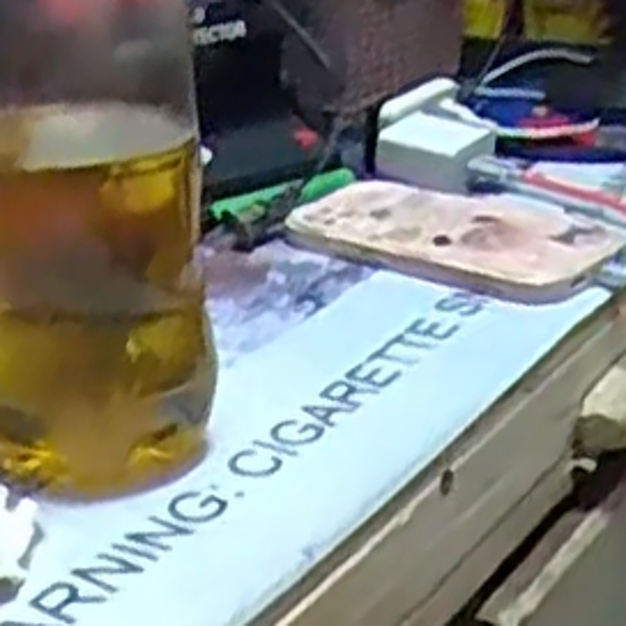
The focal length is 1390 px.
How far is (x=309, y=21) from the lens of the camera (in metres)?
0.962

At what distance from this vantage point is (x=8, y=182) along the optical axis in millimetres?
476

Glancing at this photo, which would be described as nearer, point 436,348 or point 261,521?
point 261,521

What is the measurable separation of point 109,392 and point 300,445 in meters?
0.079

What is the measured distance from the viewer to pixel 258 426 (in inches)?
22.08

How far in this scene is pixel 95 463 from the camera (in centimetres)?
52.4

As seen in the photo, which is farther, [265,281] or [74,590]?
[265,281]

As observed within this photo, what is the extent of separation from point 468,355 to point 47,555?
0.709ft

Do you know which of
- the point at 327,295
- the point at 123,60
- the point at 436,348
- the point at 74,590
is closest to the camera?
the point at 74,590

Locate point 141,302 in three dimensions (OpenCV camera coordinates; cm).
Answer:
(-6.1, -0.4, 49.6)

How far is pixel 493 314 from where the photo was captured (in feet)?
2.124

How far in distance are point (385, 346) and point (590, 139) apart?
0.301 m

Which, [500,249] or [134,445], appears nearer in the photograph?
[134,445]

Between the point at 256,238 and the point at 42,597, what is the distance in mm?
331

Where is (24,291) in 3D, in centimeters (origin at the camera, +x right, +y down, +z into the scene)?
(-10.4, -0.8, 49.7)

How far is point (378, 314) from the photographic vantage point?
664mm

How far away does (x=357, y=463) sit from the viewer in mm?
528

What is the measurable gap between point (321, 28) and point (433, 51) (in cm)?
11.4

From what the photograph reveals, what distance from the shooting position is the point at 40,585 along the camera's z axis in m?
0.462

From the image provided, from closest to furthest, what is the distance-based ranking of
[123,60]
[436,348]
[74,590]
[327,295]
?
[74,590], [123,60], [436,348], [327,295]

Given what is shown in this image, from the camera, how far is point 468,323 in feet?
2.106

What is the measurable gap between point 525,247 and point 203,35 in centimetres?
23.0

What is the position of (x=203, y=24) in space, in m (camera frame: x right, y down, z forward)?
(-0.062, -0.164, 0.782)
